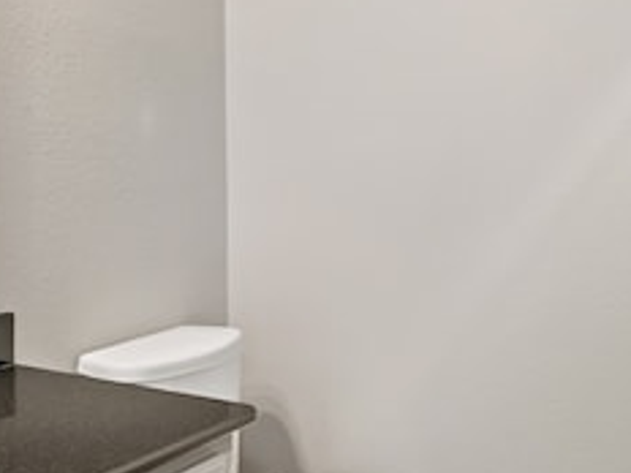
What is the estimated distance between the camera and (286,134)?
2.15 metres

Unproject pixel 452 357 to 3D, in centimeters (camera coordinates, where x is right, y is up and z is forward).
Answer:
(31, -27, 199)

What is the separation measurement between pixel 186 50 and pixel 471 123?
70cm

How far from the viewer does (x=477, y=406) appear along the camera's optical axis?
196 cm

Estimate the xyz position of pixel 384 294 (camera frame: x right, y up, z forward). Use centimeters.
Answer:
(16, -13, 206)

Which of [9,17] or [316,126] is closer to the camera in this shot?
[9,17]

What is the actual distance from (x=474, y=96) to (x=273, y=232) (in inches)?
24.1

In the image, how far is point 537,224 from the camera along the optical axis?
187 cm

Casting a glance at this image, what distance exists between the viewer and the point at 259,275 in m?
2.23

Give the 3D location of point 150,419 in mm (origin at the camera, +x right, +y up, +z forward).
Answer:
(-233, -256, 1215)

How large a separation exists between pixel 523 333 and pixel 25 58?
1172 millimetres

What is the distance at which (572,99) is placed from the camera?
182 cm

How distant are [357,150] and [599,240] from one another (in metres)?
0.58

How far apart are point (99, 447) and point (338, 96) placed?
120 cm

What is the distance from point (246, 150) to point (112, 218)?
0.49m

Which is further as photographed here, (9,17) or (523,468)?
(523,468)

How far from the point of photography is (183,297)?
209 centimetres

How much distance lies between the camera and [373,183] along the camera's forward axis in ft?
6.73

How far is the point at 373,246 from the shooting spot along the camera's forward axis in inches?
81.2

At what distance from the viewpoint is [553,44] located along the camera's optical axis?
72.0 inches
